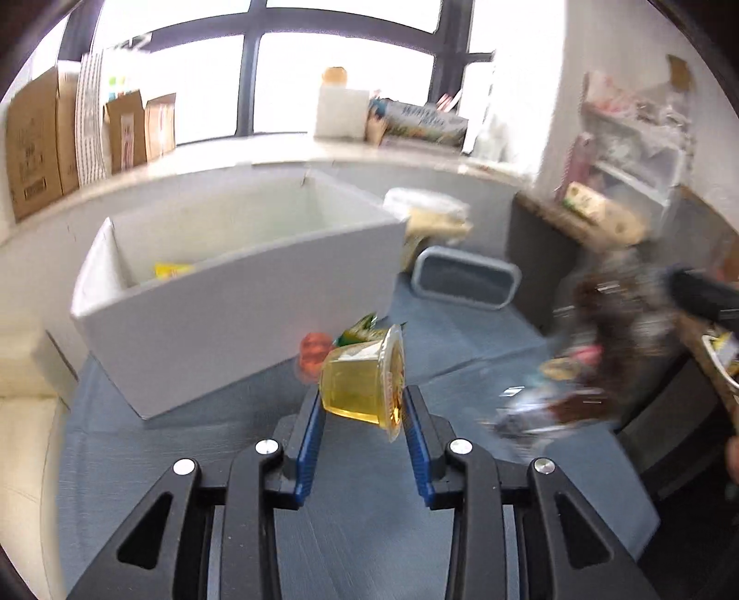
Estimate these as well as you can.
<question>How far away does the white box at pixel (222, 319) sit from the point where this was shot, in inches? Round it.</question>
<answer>7 inches</answer>
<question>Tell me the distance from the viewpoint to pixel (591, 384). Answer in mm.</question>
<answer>108 millimetres</answer>
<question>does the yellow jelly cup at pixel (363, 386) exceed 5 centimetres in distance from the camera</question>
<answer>Yes</answer>
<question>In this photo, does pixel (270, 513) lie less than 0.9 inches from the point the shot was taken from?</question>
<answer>No</answer>
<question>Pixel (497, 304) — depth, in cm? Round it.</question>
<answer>36 centimetres</answer>
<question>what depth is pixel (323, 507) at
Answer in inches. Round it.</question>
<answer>6 inches</answer>
